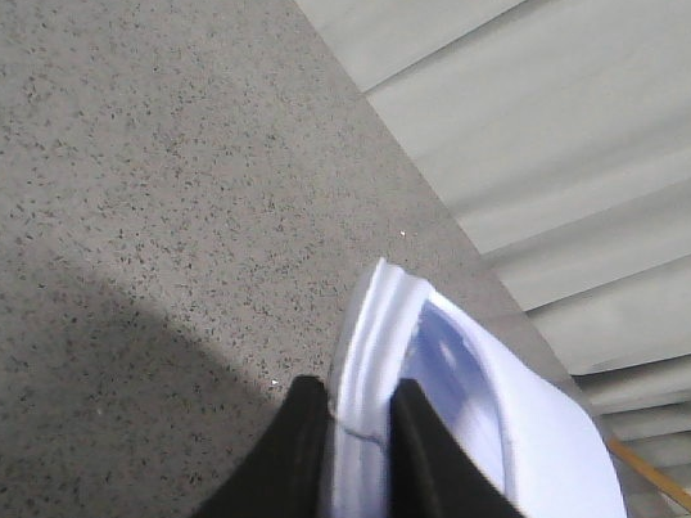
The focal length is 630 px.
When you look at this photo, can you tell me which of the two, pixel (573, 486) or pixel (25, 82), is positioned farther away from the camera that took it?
That's pixel (25, 82).

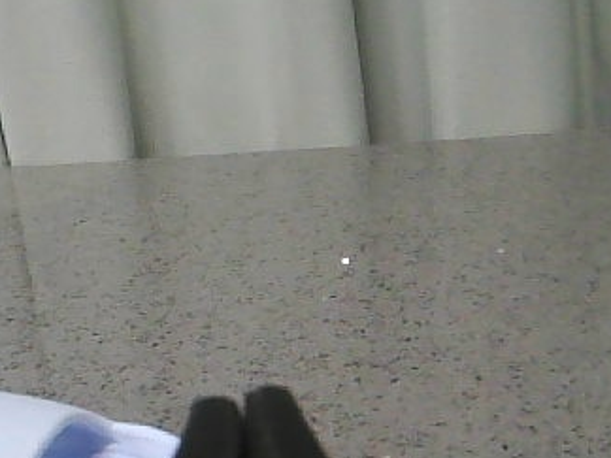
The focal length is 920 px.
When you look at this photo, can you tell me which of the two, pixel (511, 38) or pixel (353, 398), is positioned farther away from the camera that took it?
That's pixel (511, 38).

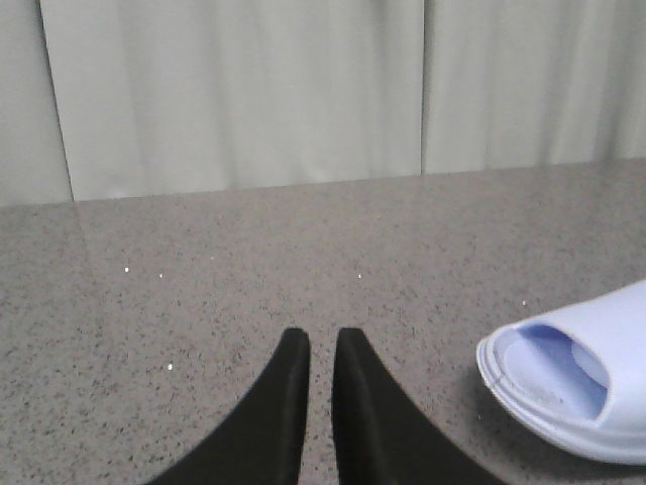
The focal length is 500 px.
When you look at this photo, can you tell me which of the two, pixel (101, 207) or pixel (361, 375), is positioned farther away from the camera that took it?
That's pixel (101, 207).

